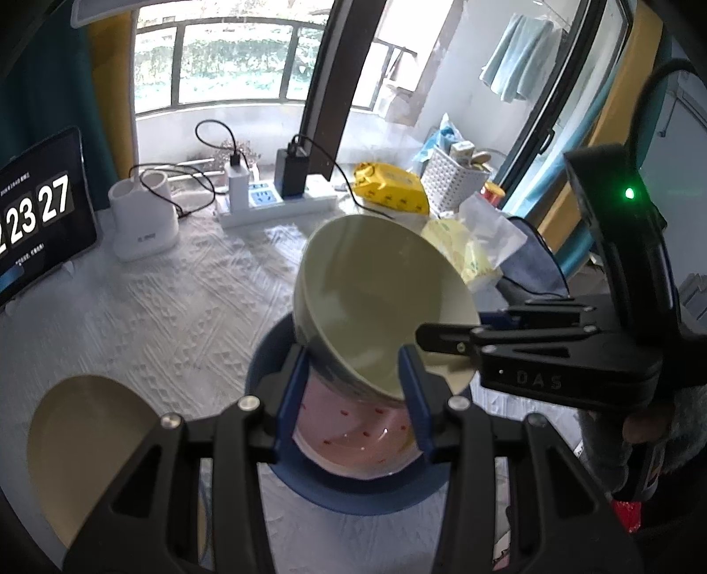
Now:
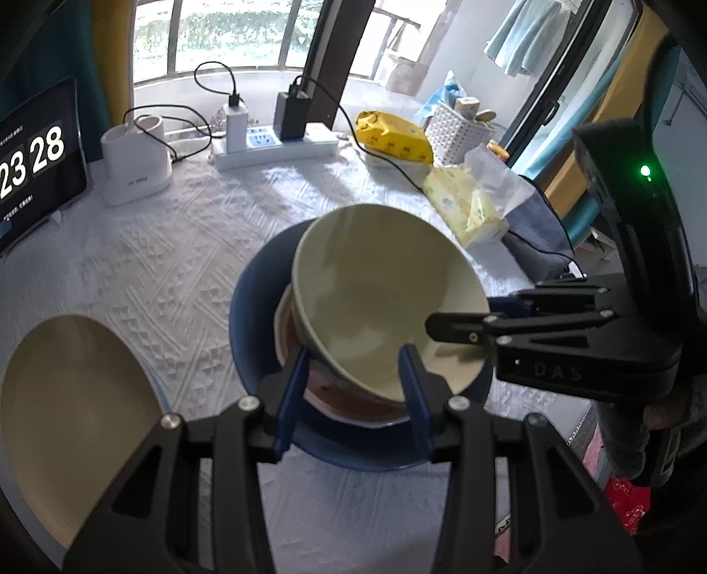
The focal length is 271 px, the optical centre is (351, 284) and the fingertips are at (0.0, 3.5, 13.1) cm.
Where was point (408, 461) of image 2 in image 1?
[401, 504]
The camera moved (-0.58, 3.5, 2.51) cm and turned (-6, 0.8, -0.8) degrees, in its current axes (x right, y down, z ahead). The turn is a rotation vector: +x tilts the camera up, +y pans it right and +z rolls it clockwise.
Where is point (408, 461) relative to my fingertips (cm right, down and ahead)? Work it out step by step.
Same point in image 1: (401, 504)
Lens distortion: too large to triangulate
Estimated depth ≈ 11.1 cm
Right of the camera ≈ 2.8 cm
Down from the camera ≈ 8.7 cm
From the fingertips = (right, down, depth) - fingertips = (2.8, 8.7, 11.1) - (0.0, 3.5, 13.1) = (2.8, 5.2, -2.0) cm
Between the fingers? no
